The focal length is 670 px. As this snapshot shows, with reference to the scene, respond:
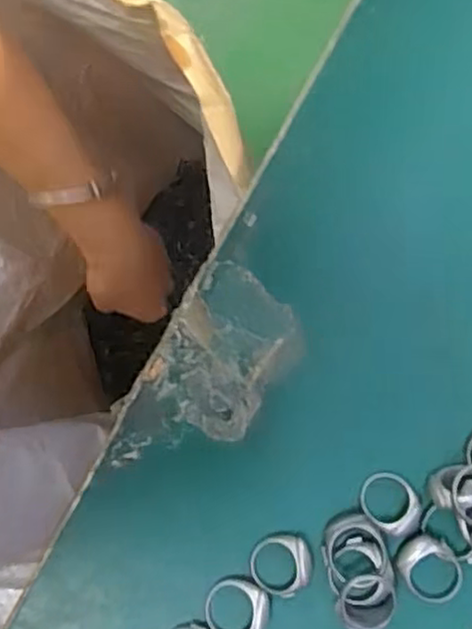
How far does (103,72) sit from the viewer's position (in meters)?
0.721

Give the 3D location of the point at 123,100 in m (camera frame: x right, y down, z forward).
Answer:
(-0.137, -0.265, 0.792)

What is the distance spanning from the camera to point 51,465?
18.64 inches

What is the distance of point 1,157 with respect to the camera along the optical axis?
375mm

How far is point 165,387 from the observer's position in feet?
0.923

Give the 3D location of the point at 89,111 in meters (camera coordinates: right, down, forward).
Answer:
(-0.164, -0.233, 0.734)

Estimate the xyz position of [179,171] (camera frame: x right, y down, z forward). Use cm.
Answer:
(-8.4, -22.2, 98.9)

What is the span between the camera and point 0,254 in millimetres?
469

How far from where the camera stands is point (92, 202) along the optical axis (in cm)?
41.5

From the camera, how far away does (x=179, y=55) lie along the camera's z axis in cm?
32.6

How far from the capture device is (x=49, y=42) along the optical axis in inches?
23.76

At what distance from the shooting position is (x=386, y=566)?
0.262m
